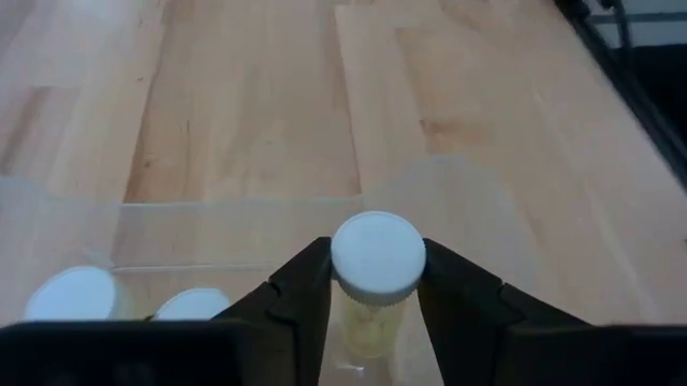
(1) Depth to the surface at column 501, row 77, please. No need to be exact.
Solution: 10 inches.
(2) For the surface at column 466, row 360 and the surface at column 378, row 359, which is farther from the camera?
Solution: The surface at column 378, row 359.
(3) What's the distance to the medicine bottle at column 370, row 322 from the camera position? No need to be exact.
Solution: 5 inches.
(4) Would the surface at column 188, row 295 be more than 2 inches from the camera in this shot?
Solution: Yep.
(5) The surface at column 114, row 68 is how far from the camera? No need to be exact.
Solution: 10 inches.
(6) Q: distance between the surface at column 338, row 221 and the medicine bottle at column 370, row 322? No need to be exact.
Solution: 3 inches.
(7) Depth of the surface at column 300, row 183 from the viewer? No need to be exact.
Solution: 8 inches.
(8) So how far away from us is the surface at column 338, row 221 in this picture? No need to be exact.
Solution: 8 inches.
